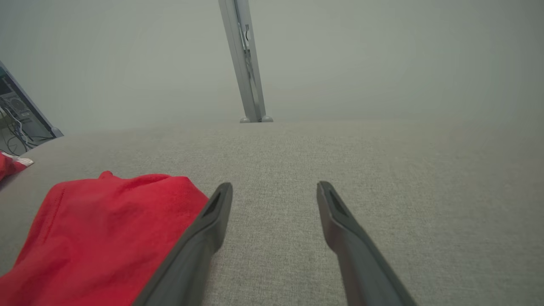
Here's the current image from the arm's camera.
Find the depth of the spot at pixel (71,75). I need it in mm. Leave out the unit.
746

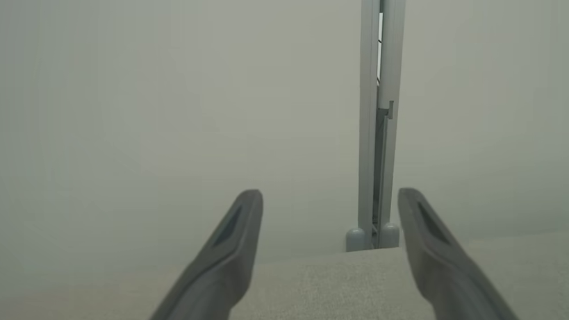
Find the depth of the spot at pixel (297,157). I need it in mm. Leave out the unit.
659

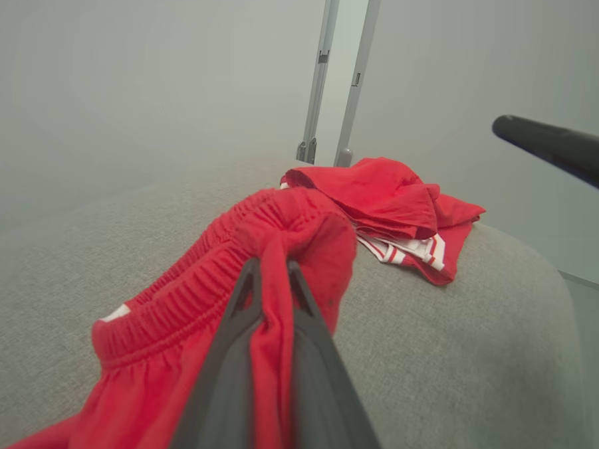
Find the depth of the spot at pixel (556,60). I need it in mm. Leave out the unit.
734

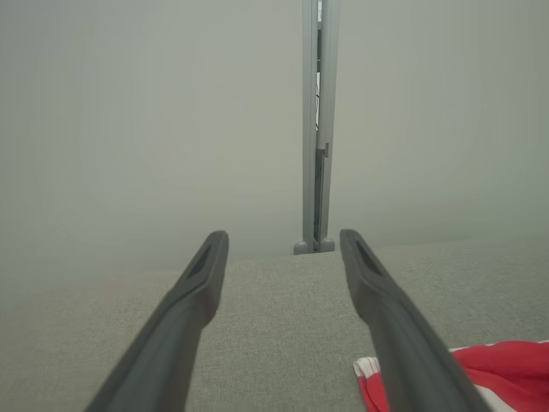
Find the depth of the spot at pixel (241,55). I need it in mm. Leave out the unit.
605

